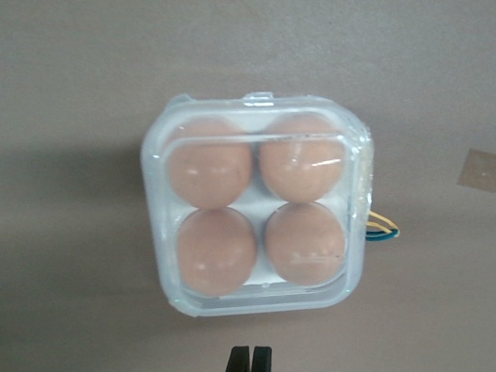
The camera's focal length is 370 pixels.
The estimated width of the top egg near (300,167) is 3.9 cm.
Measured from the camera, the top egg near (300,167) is 16.4 cm away.
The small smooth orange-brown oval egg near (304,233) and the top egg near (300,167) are 3.3 cm apart.
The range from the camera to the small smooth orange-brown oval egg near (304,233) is 17.7 cm.
